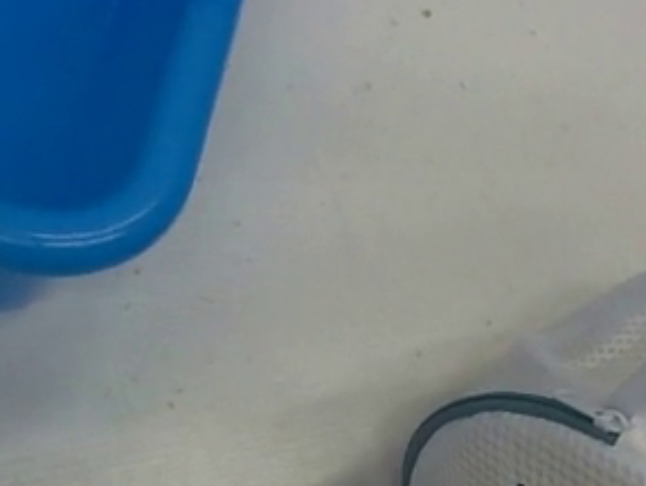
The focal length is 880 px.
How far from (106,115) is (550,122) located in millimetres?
265

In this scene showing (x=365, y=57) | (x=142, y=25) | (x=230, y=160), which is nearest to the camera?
(x=142, y=25)

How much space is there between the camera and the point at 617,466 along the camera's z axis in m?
0.252

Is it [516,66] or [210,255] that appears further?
[516,66]

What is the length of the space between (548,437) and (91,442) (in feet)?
0.556

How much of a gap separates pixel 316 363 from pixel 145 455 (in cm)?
8.6

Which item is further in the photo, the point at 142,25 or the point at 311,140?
the point at 311,140

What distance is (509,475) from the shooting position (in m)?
0.279

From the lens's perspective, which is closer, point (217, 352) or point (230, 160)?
point (217, 352)

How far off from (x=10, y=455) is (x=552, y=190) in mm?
308

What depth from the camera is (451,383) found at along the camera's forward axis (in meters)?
0.399

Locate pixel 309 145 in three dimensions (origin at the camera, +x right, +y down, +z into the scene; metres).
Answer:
(-0.007, -0.046, 0.429)

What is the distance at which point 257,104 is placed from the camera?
0.430m

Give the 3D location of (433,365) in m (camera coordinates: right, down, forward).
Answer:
(0.050, 0.056, 0.399)

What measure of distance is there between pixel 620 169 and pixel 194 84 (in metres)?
0.316

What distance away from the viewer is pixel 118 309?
0.355 m

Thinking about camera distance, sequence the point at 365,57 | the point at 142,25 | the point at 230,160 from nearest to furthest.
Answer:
the point at 142,25 < the point at 230,160 < the point at 365,57

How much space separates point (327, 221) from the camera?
0.413 meters

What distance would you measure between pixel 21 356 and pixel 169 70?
135mm

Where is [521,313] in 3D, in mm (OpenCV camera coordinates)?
(97, 35, 432)

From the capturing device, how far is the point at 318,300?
392 millimetres

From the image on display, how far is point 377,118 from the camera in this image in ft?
1.489

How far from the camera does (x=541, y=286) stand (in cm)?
44.5
